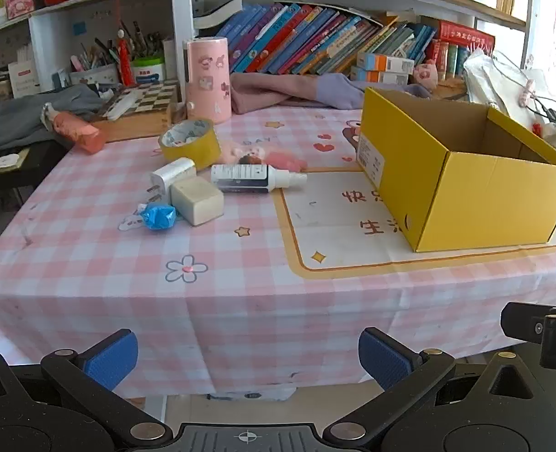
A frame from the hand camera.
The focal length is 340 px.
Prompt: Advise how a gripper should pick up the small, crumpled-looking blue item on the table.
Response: Close the fingers around it slowly and with light force so it isn't squashed.

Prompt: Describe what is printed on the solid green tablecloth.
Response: The tablecloth isn't solid green but pink and white checked, with small flowers, stars and hearts on it.

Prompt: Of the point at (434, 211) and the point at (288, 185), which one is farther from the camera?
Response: the point at (288, 185)

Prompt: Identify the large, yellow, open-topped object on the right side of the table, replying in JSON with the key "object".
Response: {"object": "box"}

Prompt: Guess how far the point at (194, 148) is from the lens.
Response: 0.430 metres

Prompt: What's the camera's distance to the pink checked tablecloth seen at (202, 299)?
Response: 0.286 metres

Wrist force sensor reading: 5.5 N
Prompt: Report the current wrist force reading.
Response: 5.5 N

